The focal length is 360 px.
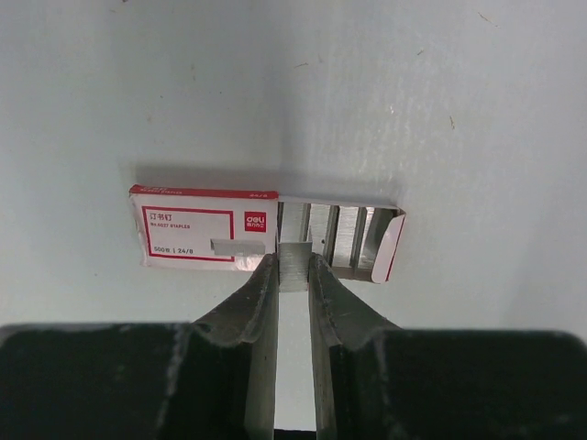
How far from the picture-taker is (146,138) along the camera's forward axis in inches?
6.17

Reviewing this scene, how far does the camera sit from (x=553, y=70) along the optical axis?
142mm

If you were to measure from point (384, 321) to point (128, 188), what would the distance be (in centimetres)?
13.5

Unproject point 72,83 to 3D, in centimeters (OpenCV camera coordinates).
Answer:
(-9.4, -5.8, 14.8)

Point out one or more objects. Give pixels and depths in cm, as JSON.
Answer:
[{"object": "box", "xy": [203, 234], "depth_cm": 16.3}]

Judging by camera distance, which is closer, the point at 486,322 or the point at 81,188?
the point at 81,188

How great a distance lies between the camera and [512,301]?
18.8 cm

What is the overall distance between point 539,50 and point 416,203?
0.249 ft

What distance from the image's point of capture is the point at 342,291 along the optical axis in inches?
4.02

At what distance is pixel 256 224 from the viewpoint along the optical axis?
16.0 centimetres

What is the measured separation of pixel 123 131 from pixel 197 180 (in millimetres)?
38

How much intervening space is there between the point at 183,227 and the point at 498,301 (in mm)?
165

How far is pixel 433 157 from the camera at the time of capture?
0.16 metres

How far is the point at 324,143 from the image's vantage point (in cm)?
15.6

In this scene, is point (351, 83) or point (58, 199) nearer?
point (351, 83)

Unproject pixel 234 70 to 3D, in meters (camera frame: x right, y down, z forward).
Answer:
(-0.026, -0.062, 0.145)

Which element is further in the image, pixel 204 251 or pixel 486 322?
pixel 486 322

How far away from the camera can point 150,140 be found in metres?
0.16
